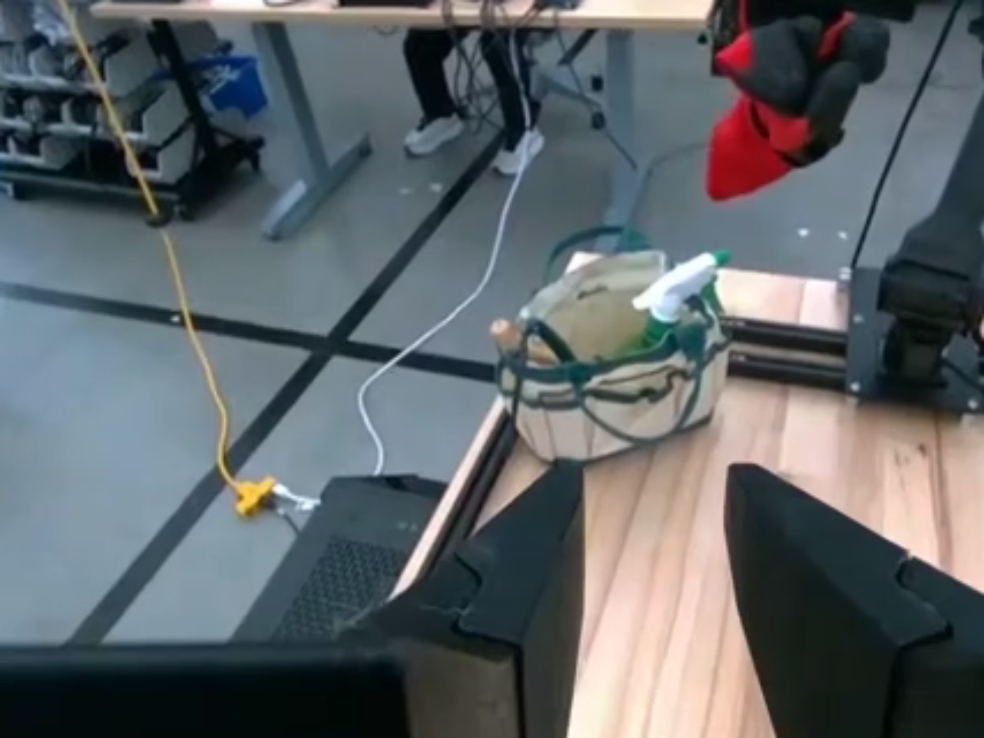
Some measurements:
What planar move lines the claw up with the red glove at 780,93, no forward motion? Answer in inches. Leave out the unit. Count right and down as positive. -> 3.2, -2.4
How deep is the red glove at 780,93 relative to the fingertips, in the gripper's pointing direction? Answer in inches. Leave out the unit. -> 11.6
